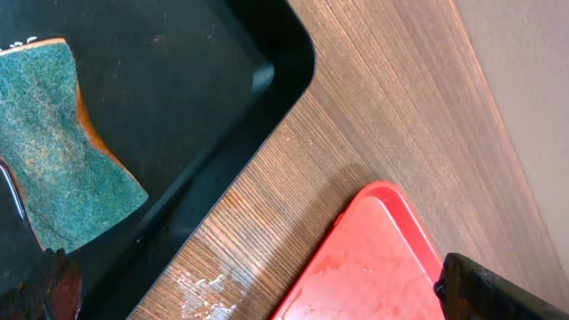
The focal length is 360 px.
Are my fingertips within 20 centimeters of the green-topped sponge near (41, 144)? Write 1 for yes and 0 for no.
1
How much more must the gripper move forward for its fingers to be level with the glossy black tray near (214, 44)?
Roughly 166 millimeters ahead of the tips.
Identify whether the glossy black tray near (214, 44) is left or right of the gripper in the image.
Left!
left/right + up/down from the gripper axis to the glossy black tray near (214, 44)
It's 28 millimeters left and 28 millimeters up.
